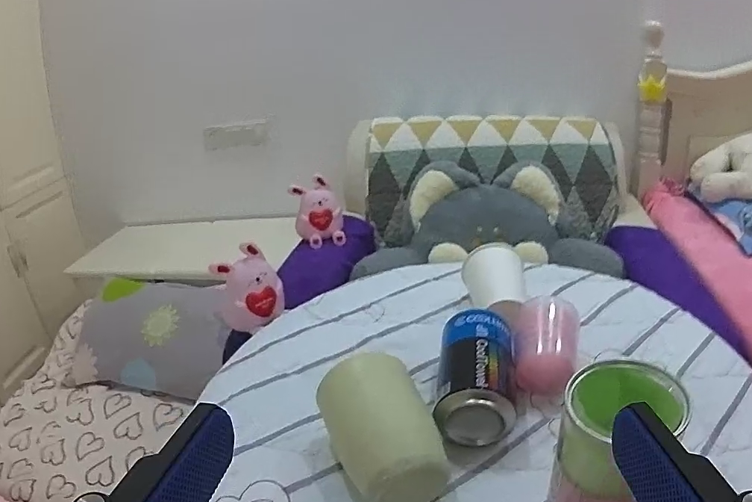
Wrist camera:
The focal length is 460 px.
**Question:** What is the longest measurement of the pink cup at (547,323), in inches? Just the number.
**Answer:** 3.4

**Question:** How much distance separates the camera from the pink cup at (547,323), in inches? Just the number.
**Answer:** 15.4

**Question:** Depth-wise, the pale green cylinder at (386,441) or the white paper cup at (494,273): which comes first?
**Answer:** pale green cylinder

**Question:** How far is the white paper cup at (494,273) from the pink cup at (547,323), in inches? Just the number.
**Answer:** 4.1

